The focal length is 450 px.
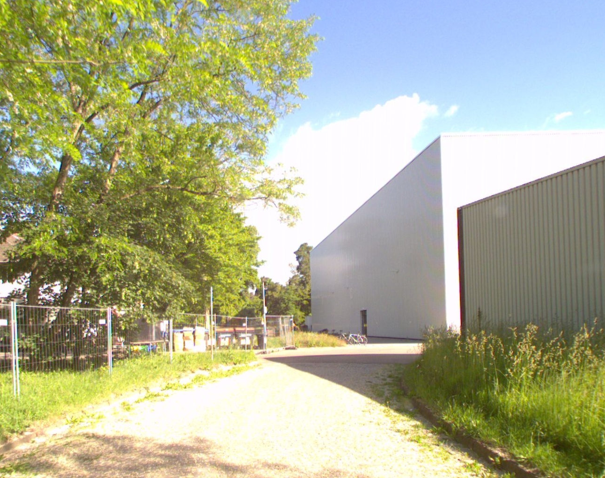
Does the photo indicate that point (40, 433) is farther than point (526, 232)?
No

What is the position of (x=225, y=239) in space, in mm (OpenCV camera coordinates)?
(-4415, 13, 25103)

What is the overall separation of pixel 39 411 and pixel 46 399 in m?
0.54

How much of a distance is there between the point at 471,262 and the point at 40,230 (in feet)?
47.4

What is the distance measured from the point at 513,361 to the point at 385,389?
4.82 meters

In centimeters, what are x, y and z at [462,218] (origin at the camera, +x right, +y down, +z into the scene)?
(576, -58, 1861)

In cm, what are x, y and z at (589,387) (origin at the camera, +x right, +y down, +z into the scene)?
(341, 181, 589)

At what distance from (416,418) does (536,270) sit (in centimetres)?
855

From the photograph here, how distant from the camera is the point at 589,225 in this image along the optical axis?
12.6 meters

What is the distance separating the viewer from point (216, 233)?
2402 cm

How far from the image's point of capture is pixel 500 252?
16.0 metres

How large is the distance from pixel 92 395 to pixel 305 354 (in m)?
14.6

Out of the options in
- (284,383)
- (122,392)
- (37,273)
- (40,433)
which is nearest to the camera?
(40,433)

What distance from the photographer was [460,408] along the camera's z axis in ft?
22.7

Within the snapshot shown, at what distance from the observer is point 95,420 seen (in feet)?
21.2

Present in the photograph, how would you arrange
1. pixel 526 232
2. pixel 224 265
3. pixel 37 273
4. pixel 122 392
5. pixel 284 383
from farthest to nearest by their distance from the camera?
1. pixel 224 265
2. pixel 526 232
3. pixel 37 273
4. pixel 284 383
5. pixel 122 392

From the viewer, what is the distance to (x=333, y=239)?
6605 cm

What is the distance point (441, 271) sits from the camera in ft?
113

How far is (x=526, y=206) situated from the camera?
15.0 m

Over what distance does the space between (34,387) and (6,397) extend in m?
1.44

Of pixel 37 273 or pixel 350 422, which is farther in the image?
pixel 37 273

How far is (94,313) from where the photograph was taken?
37.1 feet

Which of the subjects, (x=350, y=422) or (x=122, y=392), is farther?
(x=122, y=392)
